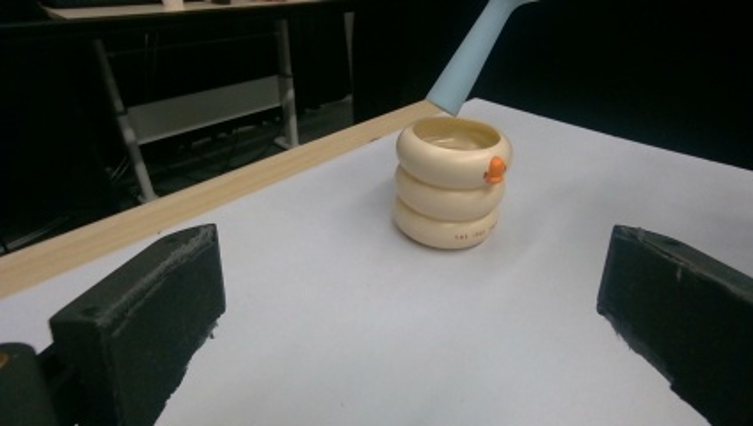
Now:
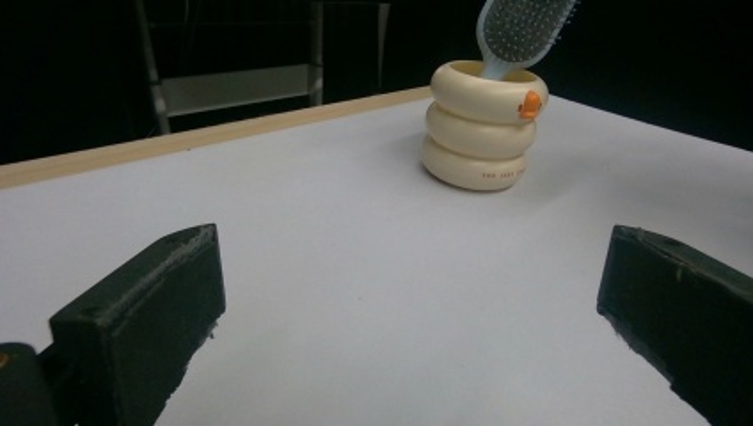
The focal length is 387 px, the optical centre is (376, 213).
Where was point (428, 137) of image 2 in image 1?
[399, 199]
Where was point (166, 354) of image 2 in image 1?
on the gripper
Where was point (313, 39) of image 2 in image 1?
[280, 52]
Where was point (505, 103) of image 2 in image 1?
[470, 171]
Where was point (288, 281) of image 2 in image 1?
[270, 390]
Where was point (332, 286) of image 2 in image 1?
[314, 390]
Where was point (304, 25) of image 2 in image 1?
[270, 38]
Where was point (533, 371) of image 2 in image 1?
out of view
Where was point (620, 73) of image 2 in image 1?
[585, 85]
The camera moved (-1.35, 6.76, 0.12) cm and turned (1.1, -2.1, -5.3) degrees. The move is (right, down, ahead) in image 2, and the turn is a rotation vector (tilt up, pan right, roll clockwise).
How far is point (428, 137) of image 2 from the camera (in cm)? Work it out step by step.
Same point in image 1: (399, 199)
Lens distortion: small
Corrected for the turn = (399, 199) rotated by (-1.1, 2.1, 5.3) degrees = (414, 209)
Disparity in y = 209 - 137 = 72 px
Pixels from centre = 209 - 213 = -4 px
Depth = (focal length × move down - pixels from centre × move ahead) / disparity = (387 × 6.76 - (-4) × 0.12) / 72 = (2616.12 - (-0.48)) / 72 = 2616.6 / 72 = 36.3 cm
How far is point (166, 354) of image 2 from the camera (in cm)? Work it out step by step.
Same point in image 1: it moves with the camera, so can't triangulate
Depth by eye ≈ 6.4 cm
